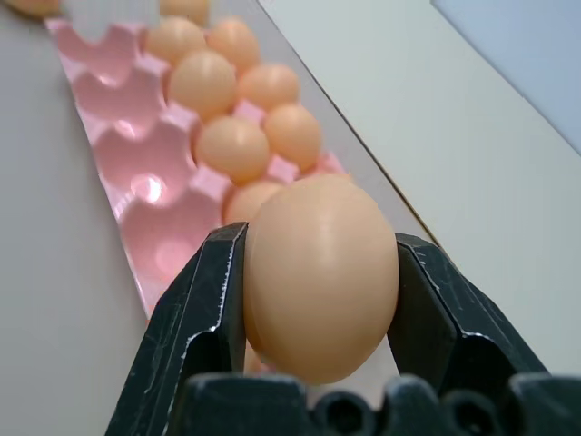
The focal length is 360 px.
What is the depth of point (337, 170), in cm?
22.8
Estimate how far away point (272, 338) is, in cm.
7.8
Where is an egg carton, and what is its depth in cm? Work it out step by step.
Location: (166, 199)
Endpoints: (97, 169), (198, 134)
Size in the image = √((198 − 97)² + (169 − 134)²) = 107 px
Actual size ≈ 5.5 cm
Distance = focal length × actual size ÷ size in the image = 360 × 5.5 ÷ 107 = 18.5 cm
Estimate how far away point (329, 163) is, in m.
0.223
